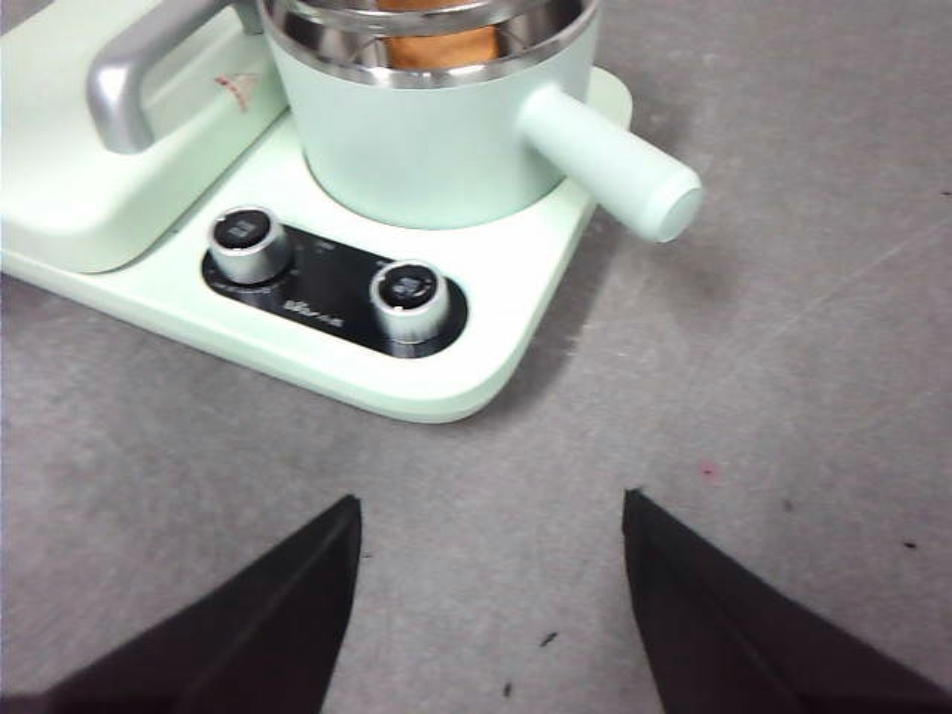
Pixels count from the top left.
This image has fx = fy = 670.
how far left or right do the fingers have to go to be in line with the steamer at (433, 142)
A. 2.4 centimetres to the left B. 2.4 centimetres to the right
A. 2.4 centimetres to the left
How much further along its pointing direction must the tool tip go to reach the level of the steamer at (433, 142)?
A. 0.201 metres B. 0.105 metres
A. 0.201 metres
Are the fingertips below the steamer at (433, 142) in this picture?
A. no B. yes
B. yes
